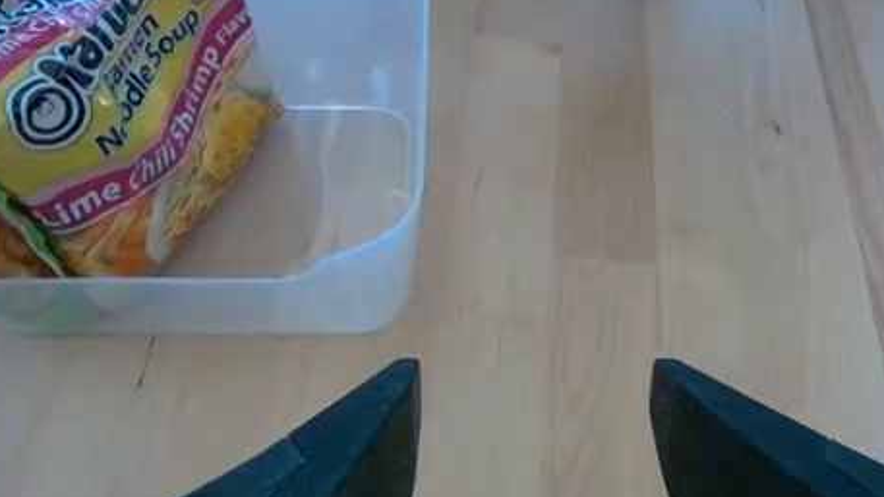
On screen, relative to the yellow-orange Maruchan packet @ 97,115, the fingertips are lower.
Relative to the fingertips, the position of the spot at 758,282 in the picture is higher.
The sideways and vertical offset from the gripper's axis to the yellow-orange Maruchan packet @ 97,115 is 12.7 centimetres left and 3.6 centimetres up.
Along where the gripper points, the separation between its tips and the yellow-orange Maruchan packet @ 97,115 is 9.9 centimetres.
